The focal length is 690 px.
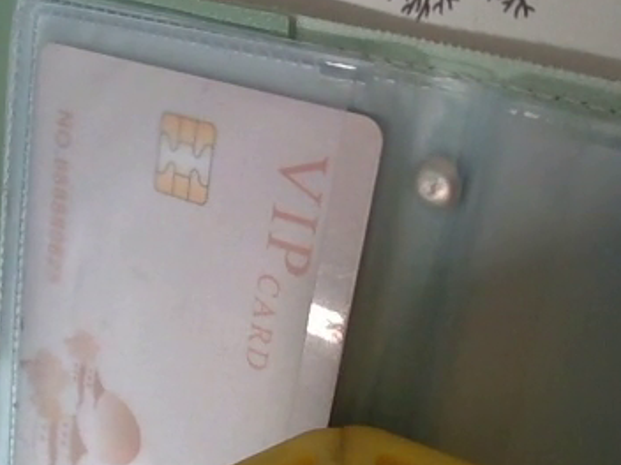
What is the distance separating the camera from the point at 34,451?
12.9 centimetres

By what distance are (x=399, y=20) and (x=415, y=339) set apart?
0.134 ft

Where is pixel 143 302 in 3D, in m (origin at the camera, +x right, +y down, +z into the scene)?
(-0.026, 0.011, 0.108)

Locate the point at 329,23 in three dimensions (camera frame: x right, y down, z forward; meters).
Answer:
(0.002, -0.027, 0.088)

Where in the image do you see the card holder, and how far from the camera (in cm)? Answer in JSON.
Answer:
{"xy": [613, 307], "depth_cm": 7.8}

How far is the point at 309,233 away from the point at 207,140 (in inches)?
0.78

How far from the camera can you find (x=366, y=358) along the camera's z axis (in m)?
0.094

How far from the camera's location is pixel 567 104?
76 mm

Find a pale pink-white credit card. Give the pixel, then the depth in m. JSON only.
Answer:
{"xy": [189, 307], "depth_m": 0.104}

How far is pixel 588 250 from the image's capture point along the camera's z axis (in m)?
0.078

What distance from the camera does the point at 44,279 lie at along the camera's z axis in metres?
0.118

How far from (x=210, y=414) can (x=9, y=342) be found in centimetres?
4.4

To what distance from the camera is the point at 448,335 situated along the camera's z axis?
0.289 feet

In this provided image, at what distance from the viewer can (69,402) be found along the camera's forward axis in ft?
0.398

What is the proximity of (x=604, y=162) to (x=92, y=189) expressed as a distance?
74mm

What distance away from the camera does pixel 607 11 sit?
2.87 inches

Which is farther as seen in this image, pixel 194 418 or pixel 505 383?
pixel 194 418
